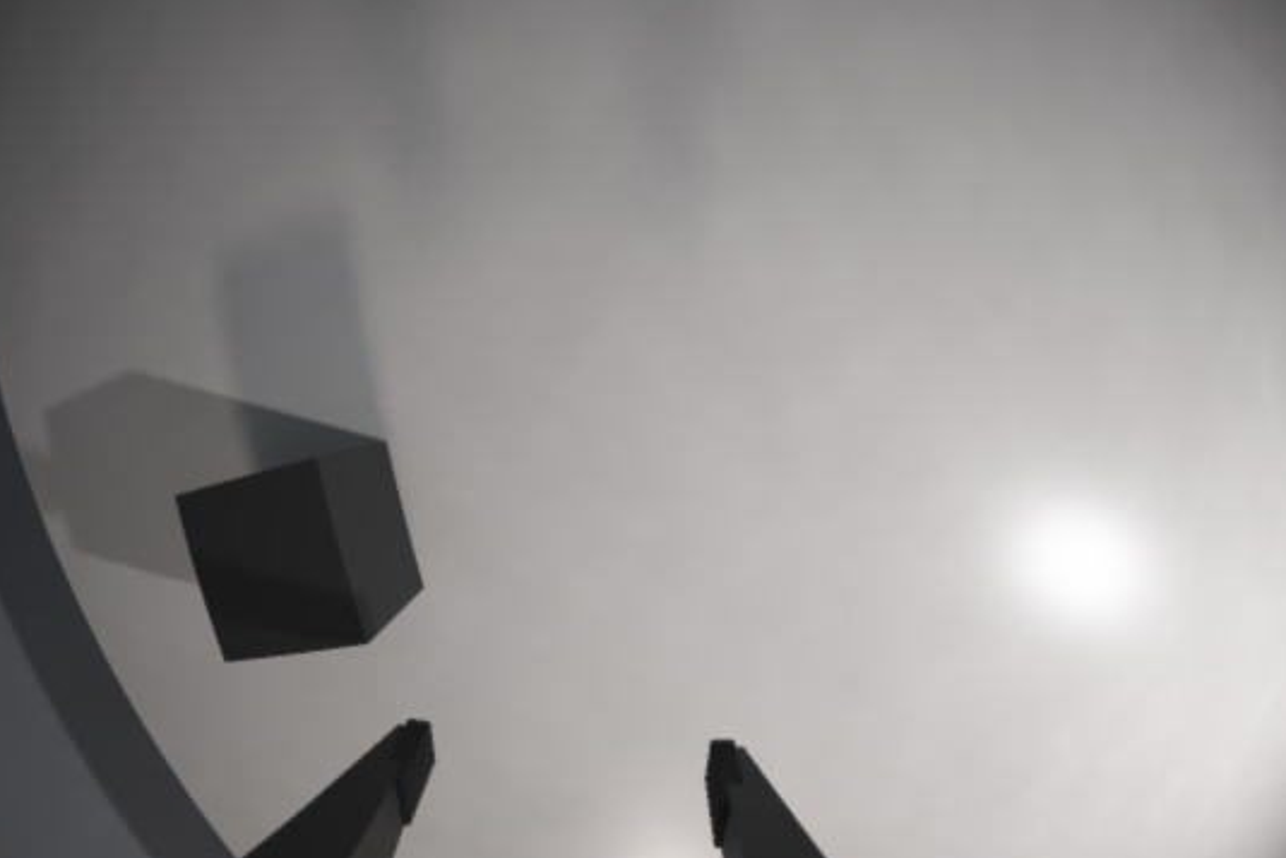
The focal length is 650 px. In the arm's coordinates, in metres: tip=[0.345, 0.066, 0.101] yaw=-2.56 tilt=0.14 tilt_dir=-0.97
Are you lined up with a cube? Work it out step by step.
Cube: pixel (301, 553)
Spot straight below the gripper: (592, 613)
Offset right in the picture ≈ -0.089 m
Offset up in the picture ≈ 0.032 m
Picture right, in the arm's axes = (cos(yaw), sin(yaw)) = (cos(-2.56), sin(-2.56)) = (-0.836, -0.549)
Picture up, in the arm's axes = (-sin(yaw), cos(yaw)) = (0.549, -0.836)
Move = offset right × picture right + offset up × picture up = -0.089 × (-0.836, -0.549) + 0.032 × (0.549, -0.836) = (0.092, 0.022) m
New position = tip + move = (0.345, 0.066) + (0.092, 0.022) = (0.437, 0.088) m
Distance to move = √(0.092² + 0.022²) = 0.095 m
Lined up (within 0.02 m)? 0.095 ≥ 0.02, so no
